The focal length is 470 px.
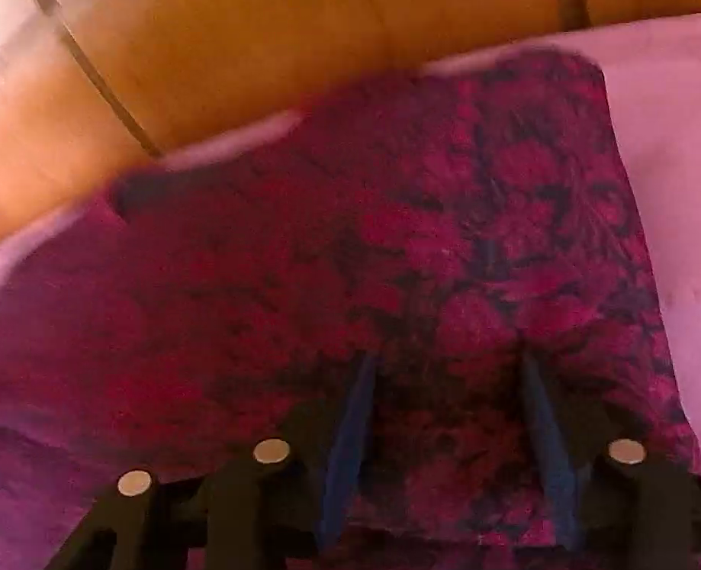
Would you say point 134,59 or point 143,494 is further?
point 134,59

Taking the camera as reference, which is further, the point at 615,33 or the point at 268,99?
the point at 268,99

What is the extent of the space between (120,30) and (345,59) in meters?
0.186

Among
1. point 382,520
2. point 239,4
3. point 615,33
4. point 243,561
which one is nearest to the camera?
point 243,561

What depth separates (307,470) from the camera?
8.6 cm

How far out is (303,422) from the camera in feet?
0.335

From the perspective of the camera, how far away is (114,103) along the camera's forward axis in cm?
35.3

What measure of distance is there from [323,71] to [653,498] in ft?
1.114

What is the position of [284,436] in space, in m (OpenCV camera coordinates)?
(-0.015, 0.033, 0.098)

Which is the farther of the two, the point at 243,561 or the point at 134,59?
the point at 134,59

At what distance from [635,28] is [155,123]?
372 mm

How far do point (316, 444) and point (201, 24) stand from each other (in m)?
0.322

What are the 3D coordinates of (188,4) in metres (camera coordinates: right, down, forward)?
(-0.129, -0.199, 0.286)

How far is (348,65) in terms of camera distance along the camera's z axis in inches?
12.68

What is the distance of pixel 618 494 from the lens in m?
0.066

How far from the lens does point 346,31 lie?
305 millimetres

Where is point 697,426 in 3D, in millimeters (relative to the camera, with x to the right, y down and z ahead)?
(83, 37, 88)

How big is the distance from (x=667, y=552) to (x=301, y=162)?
7.91 inches

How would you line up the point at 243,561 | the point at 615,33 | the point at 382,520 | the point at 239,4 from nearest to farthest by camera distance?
the point at 243,561, the point at 382,520, the point at 615,33, the point at 239,4

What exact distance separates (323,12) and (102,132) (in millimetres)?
233

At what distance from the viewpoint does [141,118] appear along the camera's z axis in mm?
366

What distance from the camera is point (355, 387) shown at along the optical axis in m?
0.117

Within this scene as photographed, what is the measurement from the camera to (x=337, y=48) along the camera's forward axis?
1.031 ft
